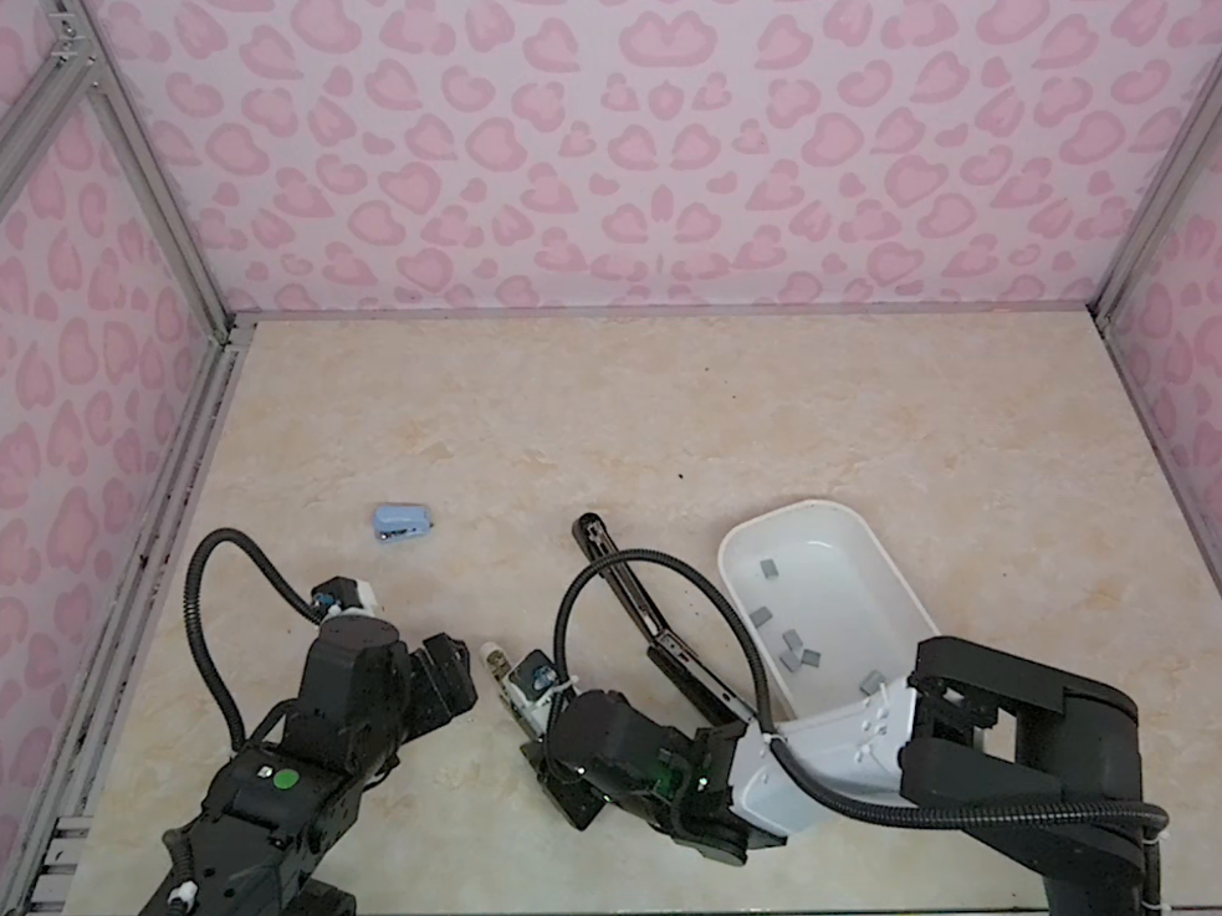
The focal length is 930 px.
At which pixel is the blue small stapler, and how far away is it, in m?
(393, 523), 1.004 m
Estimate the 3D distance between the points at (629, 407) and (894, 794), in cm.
65.8
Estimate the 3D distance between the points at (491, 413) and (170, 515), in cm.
38.5
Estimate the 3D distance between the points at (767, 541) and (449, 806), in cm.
39.5
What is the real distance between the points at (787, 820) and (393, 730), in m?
0.30
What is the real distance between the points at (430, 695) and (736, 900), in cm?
31.5
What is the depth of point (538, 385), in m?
1.16
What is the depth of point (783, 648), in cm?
93.1
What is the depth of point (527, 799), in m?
0.84
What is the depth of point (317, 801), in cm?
59.0
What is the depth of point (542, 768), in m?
0.78
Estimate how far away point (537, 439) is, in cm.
110.8
